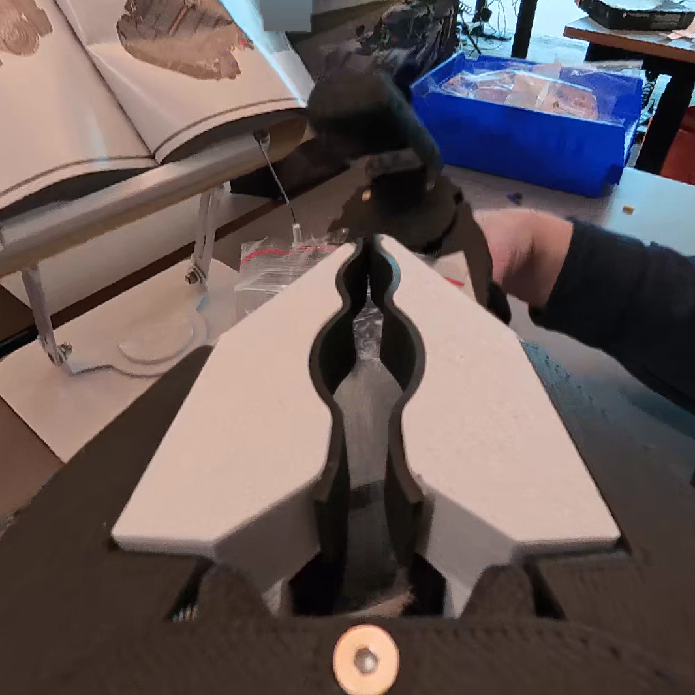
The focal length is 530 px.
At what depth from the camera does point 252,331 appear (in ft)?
0.324

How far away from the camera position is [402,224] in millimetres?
298

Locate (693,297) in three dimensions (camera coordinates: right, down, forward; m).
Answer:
(0.225, -0.035, 0.329)

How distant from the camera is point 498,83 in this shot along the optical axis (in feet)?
2.113

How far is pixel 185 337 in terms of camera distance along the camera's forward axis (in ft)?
1.531

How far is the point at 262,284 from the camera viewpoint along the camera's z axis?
0.889 feet

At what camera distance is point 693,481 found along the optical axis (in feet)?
1.197

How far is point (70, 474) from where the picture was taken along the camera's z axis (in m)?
0.075

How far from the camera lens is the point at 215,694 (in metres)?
0.051

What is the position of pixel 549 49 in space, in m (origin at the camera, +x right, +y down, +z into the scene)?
(1.485, -2.204, 3.574)

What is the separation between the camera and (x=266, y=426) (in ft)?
0.265

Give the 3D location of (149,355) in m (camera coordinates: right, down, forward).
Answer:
(-0.164, 0.002, 0.451)

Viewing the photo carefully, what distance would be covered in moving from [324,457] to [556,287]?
0.322 meters

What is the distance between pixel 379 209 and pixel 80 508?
0.267m
